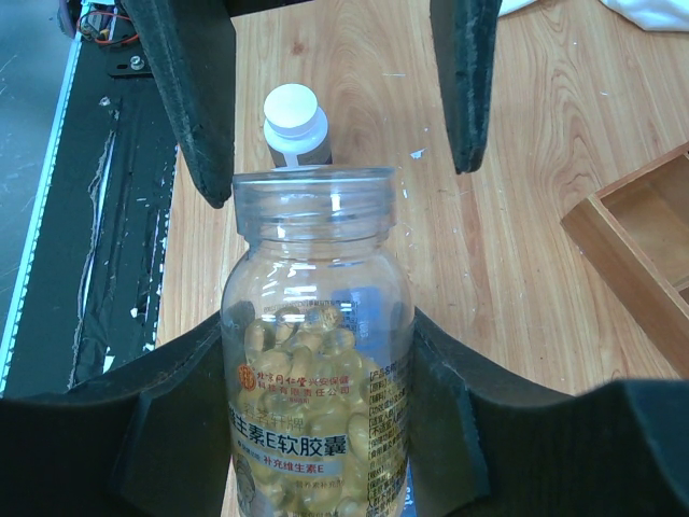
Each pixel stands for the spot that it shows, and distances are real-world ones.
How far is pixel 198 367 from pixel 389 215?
5.5cm

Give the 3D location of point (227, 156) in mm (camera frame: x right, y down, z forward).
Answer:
(-31, -27, 114)

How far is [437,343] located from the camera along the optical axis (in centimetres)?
10.2

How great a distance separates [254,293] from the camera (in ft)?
0.310

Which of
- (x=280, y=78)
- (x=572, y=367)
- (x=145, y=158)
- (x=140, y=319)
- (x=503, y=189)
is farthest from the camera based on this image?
(x=280, y=78)

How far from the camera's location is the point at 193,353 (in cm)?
9.5

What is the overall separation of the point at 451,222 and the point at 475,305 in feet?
0.242

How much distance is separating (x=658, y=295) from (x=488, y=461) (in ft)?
1.012

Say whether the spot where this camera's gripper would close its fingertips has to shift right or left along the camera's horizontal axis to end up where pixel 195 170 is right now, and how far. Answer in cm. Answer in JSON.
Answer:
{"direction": "left", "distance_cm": 2.9}

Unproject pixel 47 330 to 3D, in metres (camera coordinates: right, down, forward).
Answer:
(-0.242, 0.061, 0.342)

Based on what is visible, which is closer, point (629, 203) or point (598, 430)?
point (598, 430)

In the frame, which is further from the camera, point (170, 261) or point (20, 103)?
point (20, 103)

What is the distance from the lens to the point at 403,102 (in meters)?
0.403

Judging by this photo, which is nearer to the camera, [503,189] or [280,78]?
[503,189]

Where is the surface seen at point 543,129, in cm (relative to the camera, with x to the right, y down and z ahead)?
(18.7, -11.7, 38.6)

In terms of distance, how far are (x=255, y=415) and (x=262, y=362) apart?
1.3 cm

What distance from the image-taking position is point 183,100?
9.6cm

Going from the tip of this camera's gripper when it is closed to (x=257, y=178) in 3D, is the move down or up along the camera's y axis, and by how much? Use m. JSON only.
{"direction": "up", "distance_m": 0.037}

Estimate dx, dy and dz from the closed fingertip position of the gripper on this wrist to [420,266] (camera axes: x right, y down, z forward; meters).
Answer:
(0.072, -0.011, 0.199)

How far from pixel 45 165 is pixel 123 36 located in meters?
0.163

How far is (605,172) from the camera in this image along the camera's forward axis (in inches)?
14.51

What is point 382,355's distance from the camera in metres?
0.094

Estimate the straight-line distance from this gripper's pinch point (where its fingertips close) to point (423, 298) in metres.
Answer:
0.204

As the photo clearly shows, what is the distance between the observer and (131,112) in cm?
41.2

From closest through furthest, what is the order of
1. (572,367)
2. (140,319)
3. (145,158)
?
(572,367), (140,319), (145,158)

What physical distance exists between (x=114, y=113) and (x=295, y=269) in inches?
16.22

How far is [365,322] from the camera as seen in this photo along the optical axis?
3.60 inches
